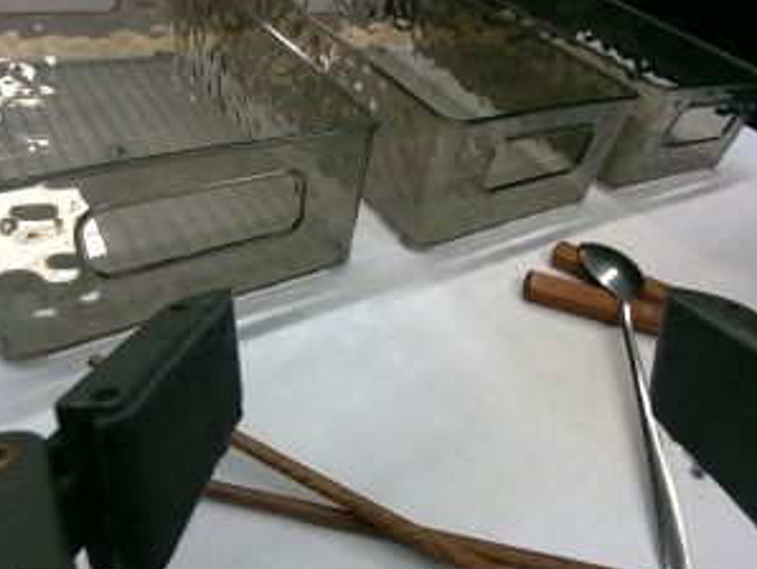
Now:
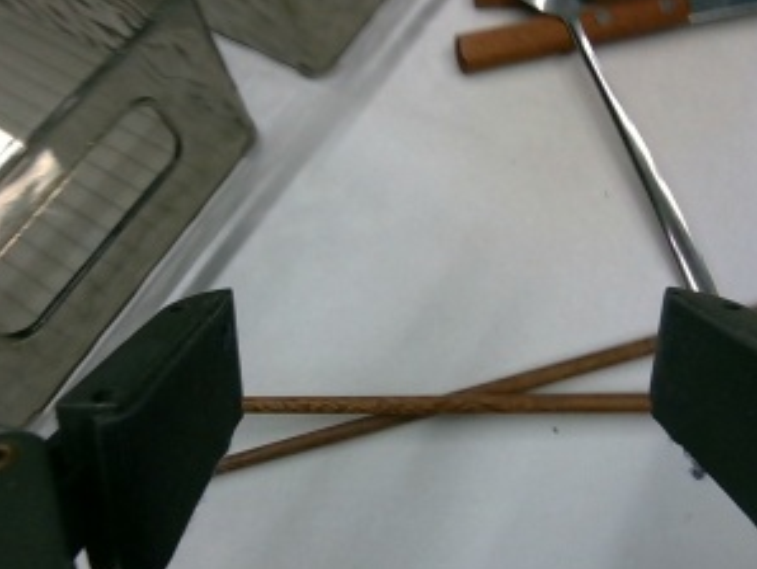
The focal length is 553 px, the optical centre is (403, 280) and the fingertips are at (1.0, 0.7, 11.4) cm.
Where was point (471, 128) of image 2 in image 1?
[515, 336]
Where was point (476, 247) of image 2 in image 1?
[482, 422]
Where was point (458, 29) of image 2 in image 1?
[533, 268]
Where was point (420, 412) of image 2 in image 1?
[374, 524]
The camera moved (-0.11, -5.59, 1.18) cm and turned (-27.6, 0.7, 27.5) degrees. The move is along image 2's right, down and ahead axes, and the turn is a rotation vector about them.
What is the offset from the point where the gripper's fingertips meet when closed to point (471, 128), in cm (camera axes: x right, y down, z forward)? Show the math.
Match in image 1: (515, 336)
Lens distortion: small
Corrected for the turn = (515, 336) rotated by (27.6, -0.7, -27.5) degrees = (465, 5)
Shift in y = 5 - 128 = -123 px
Pixels from centre = 5 - 280 = -275 px
Depth = (focal length * move down - pixels from centre * move ahead) / shift = (553 * (-5.59) - (-275) * 1.18) / (-123) = (-3091.27 - (-324.5)) / (-123) = -2766.77 / (-123) = 22.5 cm
Right of the camera = (x - centre x) * depth / focal length = (471 - 403) * 22.5 / 553 = 2.8 cm
Down from the camera = (y - centre y) * depth / focal length = (128 - 280) * 22.5 / 553 = -6.2 cm
Offset = (right, down, depth) - fingertips = (2.8, -6.2, 22.5) - (1.0, 0.7, 11.4) = (1.8, -6.9, 11.1) cm
If I closed now, would that point be between the fingertips? no
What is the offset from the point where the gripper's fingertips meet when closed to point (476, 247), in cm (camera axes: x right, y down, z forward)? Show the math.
Match in image 1: (482, 422)
Lens distortion: small
Corrected for the turn = (482, 422) rotated by (27.6, -0.7, -27.5) degrees = (469, 109)
Shift in y = 109 - 247 = -138 px
Pixels from centre = 109 - 280 = -171 px
Depth = (focal length * move down - pixels from centre * move ahead) / shift = (553 * (-5.59) - (-171) * 1.18) / (-138) = (-3091.27 - (-201.78)) / (-138) = -2889.49 / (-138) = 20.9 cm
Right of the camera = (x - centre x) * depth / focal length = (476 - 403) * 20.9 / 553 = 2.8 cm
Down from the camera = (y - centre y) * depth / focal length = (247 - 280) * 20.9 / 553 = -1.2 cm
Offset = (right, down, depth) - fingertips = (2.8, -1.2, 20.9) - (1.0, 0.7, 11.4) = (1.8, -1.9, 9.5) cm
If I closed now, would that point be between the fingertips? no
